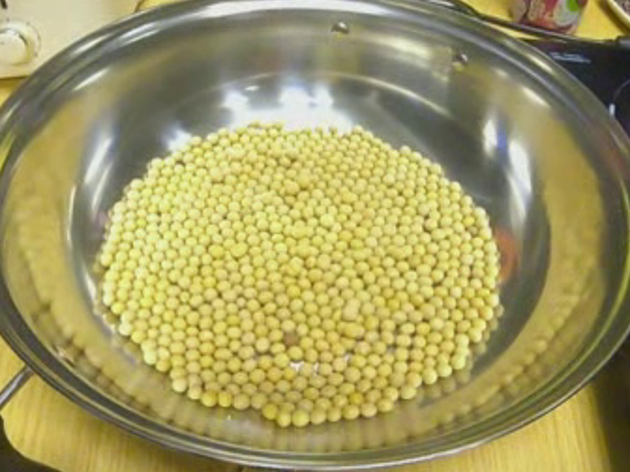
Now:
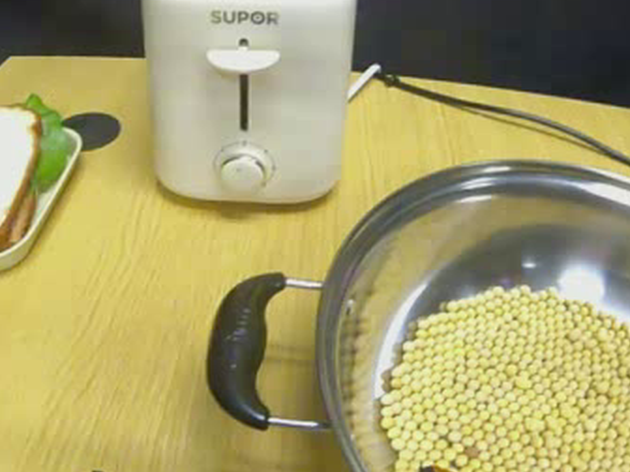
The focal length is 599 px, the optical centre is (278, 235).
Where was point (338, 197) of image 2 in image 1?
hidden
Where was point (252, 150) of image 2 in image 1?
[15, 25]
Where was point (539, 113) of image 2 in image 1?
out of view
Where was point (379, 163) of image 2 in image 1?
hidden
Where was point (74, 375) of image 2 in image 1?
out of view
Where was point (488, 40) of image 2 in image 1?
out of view
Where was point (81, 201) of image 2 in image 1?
out of view
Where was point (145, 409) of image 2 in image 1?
out of view
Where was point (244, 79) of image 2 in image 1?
out of view
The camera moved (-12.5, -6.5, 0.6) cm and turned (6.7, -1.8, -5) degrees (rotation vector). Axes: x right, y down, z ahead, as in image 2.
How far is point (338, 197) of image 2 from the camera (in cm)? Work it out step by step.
Match in image 1: hidden, so can't triangulate
Estimated depth: about 39.0 cm
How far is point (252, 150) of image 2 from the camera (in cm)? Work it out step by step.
Match in image 1: (15, 25)
Lens distortion: too large to triangulate
Estimated depth: about 33.4 cm
